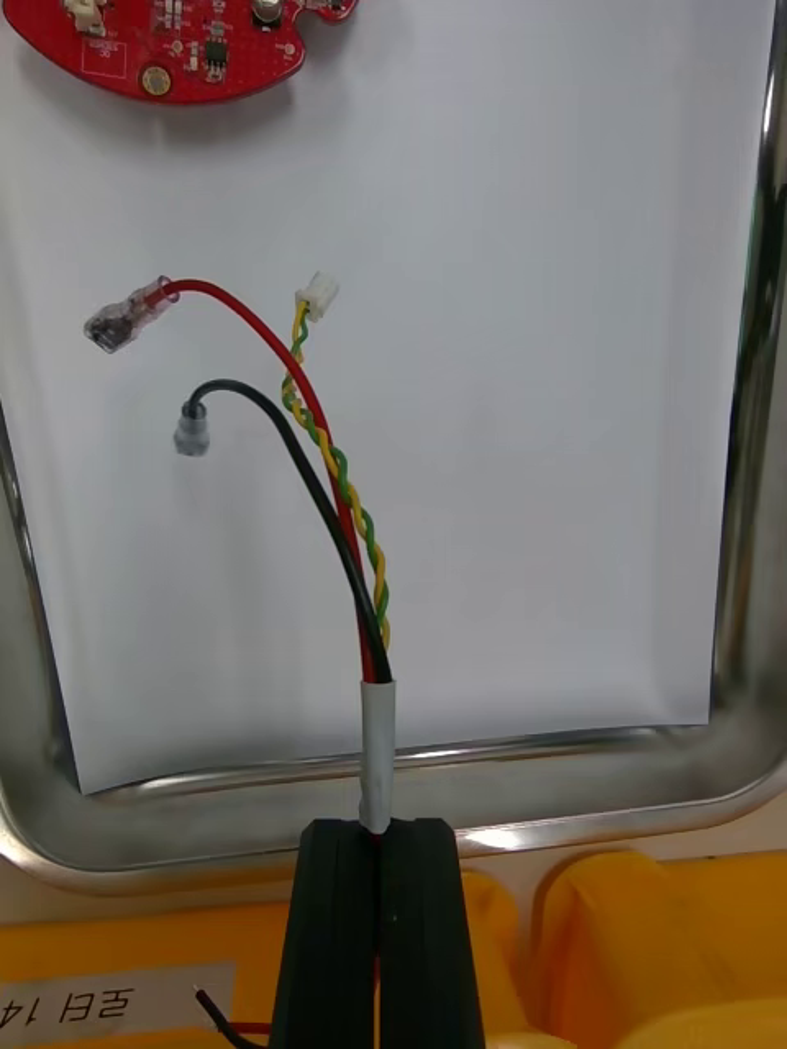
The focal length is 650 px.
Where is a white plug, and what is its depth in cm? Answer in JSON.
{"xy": [320, 292], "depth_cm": 17.3}
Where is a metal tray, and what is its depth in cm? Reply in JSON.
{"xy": [45, 821], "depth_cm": 19.3}
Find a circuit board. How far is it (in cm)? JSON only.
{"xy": [176, 53], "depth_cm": 14.3}
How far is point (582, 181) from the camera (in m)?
0.173
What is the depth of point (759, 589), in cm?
20.5
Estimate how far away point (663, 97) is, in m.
0.168
